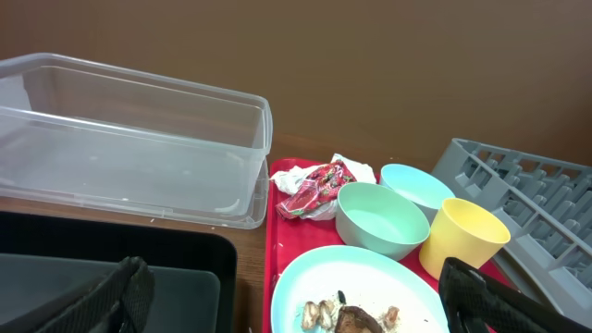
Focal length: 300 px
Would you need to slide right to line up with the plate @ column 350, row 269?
yes

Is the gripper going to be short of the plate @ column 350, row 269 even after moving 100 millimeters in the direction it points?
yes

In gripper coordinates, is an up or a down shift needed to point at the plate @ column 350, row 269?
down

